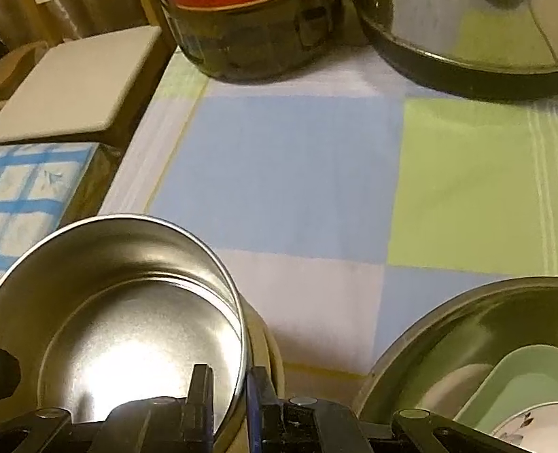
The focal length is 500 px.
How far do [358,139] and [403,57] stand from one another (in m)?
0.081

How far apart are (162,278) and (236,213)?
0.513 ft

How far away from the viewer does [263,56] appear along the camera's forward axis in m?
0.402

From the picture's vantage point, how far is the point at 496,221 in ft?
1.006

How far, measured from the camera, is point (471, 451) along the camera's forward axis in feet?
0.254

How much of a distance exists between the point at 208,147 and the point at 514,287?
0.817ft

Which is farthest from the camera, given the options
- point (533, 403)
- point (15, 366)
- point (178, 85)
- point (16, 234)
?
point (16, 234)

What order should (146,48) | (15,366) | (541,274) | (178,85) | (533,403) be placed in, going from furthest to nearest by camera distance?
1. (146,48)
2. (178,85)
3. (541,274)
4. (533,403)
5. (15,366)

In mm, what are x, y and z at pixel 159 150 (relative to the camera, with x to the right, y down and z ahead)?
(-96, -63, 403)

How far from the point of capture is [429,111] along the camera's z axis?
37.0 centimetres

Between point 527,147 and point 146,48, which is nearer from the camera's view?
point 527,147

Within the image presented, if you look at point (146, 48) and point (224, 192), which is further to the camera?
point (146, 48)

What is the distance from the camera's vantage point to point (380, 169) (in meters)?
0.348

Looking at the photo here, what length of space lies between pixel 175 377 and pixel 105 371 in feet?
0.101

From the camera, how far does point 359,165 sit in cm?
35.3

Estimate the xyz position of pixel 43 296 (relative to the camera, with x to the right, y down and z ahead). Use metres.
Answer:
(-0.093, 0.027, 0.185)

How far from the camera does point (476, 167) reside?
33.2 centimetres

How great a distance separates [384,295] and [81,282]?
0.571 feet

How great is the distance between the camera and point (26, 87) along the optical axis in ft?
3.892

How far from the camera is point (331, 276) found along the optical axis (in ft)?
1.005

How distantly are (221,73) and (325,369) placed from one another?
27.2 centimetres

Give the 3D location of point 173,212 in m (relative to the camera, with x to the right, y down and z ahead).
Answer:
(-0.075, -0.010, 0.361)

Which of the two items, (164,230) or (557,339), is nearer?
(164,230)
